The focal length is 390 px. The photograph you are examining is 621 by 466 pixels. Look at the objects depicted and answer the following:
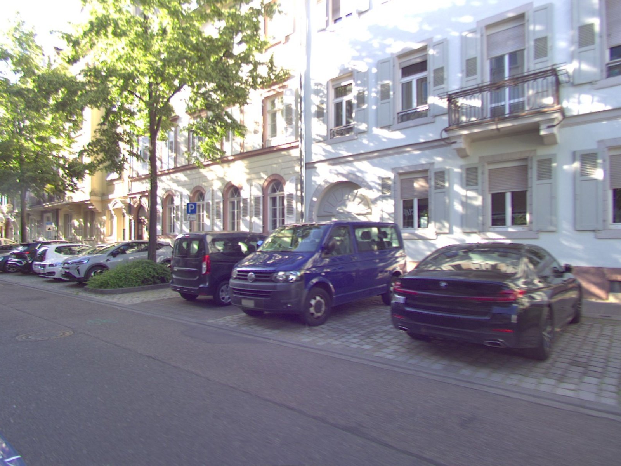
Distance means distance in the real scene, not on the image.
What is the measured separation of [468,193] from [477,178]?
464mm

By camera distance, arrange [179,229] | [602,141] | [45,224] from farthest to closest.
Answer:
[45,224] → [179,229] → [602,141]

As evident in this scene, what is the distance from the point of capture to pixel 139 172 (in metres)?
22.8

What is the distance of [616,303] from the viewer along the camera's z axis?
9424 millimetres

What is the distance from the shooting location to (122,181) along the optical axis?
956 inches

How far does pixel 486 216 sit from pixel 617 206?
9.20 ft

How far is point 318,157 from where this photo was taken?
577 inches

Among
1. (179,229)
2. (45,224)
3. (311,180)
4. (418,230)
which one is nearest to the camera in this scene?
(418,230)

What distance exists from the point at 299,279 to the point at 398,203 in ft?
22.7

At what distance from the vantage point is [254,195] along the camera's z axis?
1669 cm

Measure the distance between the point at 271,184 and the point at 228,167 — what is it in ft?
9.19

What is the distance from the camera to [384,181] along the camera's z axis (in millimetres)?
12962

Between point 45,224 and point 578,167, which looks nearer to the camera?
point 578,167

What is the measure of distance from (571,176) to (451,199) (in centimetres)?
289

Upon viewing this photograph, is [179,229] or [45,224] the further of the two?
[45,224]

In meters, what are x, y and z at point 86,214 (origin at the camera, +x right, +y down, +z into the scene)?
(-16.86, -1.32, 28.16)

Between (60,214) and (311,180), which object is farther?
(60,214)

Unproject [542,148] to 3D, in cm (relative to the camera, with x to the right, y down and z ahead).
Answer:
(595, -211, 1030)

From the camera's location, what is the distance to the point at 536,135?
409 inches

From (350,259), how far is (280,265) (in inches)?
65.3

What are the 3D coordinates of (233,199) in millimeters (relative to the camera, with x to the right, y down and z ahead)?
(-3613, -1500, 17942)

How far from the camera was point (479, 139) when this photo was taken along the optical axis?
36.8 feet

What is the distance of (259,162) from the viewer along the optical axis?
54.7 ft
